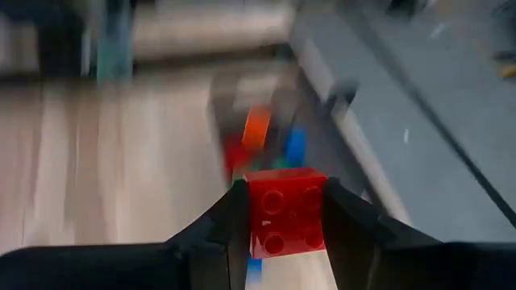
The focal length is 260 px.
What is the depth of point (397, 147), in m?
1.50
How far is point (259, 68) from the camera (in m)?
0.38
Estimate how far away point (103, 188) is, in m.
0.32
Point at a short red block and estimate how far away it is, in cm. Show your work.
Location: (287, 211)
Endpoints: (286, 169), (291, 253)
Apparent span = sqrt((291 - 286)^2 + (253 - 169)^2) = 84 px
Physical span ≈ 3.2 cm
Distance from the camera = focal length * physical span / apparent span = 260 * 3.2 / 84 = 9.9 cm
